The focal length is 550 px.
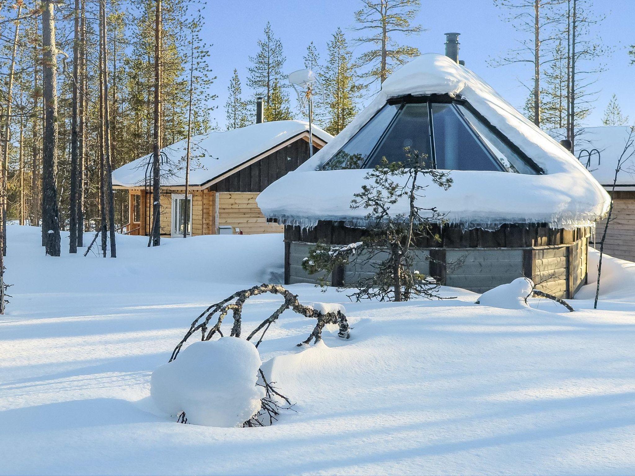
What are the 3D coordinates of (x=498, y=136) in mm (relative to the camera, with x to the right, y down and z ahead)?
(3242, -1825, 9820)

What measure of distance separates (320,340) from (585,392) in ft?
4.85

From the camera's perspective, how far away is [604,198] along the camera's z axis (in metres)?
9.37

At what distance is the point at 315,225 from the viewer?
28.5 feet

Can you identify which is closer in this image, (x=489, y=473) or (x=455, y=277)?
(x=489, y=473)

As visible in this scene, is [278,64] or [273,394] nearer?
[273,394]

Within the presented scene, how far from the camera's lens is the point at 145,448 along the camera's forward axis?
197cm

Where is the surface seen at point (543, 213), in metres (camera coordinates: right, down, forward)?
(3.27, -0.35, 7.93)

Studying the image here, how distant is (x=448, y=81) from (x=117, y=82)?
2561cm

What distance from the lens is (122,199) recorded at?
36.1 m

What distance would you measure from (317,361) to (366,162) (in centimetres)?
679

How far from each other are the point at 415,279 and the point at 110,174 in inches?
359

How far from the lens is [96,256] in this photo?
12.3 m

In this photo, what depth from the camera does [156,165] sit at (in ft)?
48.8

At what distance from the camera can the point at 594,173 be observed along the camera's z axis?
17.8 m

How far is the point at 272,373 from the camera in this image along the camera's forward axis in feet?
9.20

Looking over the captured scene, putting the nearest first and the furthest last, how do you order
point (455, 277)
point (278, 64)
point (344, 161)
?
point (455, 277), point (344, 161), point (278, 64)

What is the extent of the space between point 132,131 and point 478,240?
2381 cm

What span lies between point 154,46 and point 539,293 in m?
14.4

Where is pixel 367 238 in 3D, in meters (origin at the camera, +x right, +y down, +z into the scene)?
(0.56, 0.01, 6.11)

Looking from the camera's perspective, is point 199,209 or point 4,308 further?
point 199,209

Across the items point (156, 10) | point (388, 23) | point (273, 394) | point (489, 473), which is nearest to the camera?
point (489, 473)

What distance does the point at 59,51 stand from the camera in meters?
9.83
